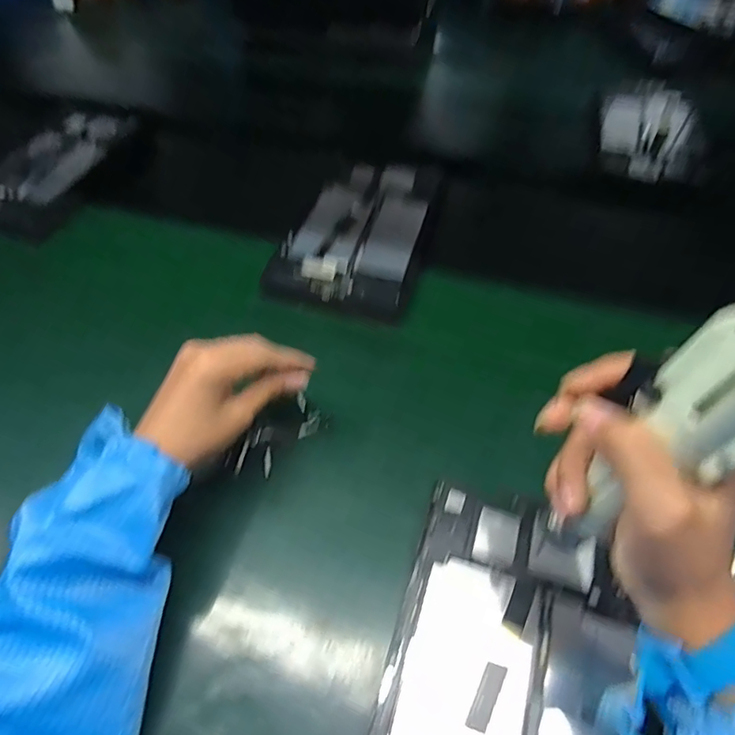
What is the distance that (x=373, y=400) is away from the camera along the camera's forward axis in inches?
20.01

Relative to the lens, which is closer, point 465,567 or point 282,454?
point 465,567

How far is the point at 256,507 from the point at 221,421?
12.1cm

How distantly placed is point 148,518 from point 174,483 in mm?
26

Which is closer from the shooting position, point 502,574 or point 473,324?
point 502,574

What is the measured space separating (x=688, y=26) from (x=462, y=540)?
990mm

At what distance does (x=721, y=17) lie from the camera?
860 mm

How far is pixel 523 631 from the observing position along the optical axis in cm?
33.5

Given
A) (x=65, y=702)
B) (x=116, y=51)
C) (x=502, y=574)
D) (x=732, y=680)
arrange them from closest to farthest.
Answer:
(x=732, y=680)
(x=65, y=702)
(x=502, y=574)
(x=116, y=51)

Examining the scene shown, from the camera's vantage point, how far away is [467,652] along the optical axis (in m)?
0.33

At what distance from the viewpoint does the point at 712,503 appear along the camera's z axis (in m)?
0.21

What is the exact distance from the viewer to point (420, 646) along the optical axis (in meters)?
0.33

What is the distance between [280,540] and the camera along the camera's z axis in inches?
17.94

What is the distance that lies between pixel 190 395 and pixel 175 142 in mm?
884

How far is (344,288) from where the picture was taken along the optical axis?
0.54 metres

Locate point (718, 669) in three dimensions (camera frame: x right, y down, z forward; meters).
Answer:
(0.149, 0.128, 0.223)

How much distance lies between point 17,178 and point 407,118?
723 millimetres

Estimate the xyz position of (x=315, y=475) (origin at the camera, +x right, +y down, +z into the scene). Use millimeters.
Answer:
(-47, 98, 476)

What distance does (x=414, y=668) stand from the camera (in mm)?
326

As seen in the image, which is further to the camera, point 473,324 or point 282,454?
point 473,324

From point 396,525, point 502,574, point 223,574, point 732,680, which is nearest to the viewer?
point 732,680

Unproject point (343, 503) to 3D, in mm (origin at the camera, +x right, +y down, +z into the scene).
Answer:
(-22, 125, 484)

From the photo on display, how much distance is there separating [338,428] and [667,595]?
1.028 ft
